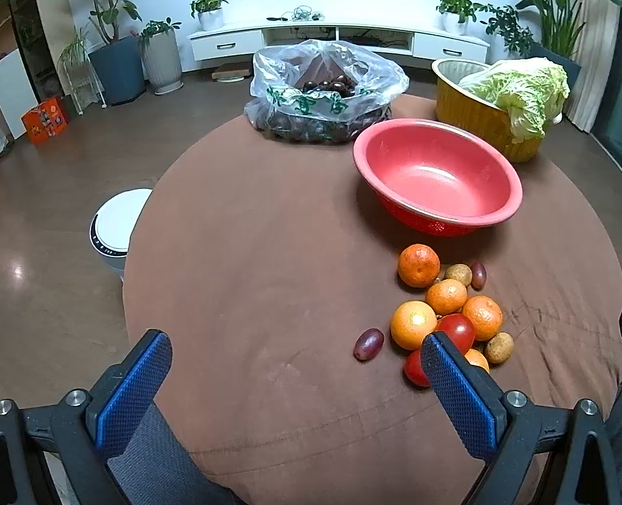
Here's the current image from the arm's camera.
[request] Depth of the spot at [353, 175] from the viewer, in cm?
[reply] about 37.3 cm
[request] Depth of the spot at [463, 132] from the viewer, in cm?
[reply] about 34.1 cm
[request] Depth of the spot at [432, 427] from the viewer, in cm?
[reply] about 18.6 cm
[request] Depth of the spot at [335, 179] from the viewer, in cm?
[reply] about 36.8 cm
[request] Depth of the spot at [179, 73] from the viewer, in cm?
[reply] about 185.9 cm
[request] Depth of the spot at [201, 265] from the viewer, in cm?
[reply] about 28.9 cm
